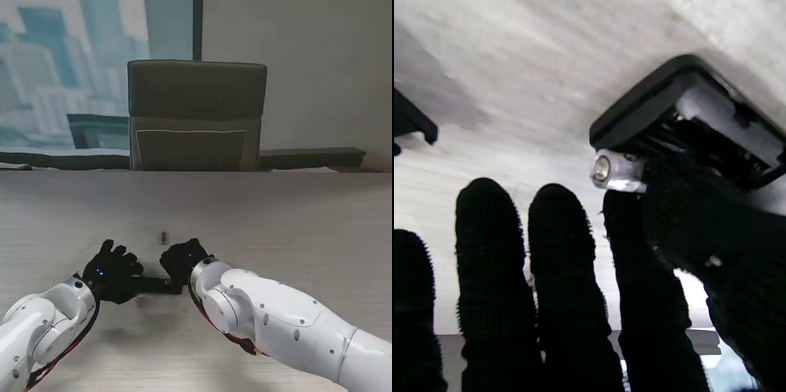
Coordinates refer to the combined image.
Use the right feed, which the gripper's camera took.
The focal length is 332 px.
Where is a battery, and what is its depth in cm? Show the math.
Pixel: (613, 172)
Edges: (592, 167), (641, 176)
Size in the image = sqrt((641 - 592)**2 + (176 - 167)**2) = 50 px
Real size ~ 1.4 cm
Depth = focal length * real size / size in the image = 332 * 1.4 / 50 = 9.3 cm
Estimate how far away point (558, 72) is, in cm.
7.7
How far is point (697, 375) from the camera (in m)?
0.098
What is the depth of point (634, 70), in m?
0.079
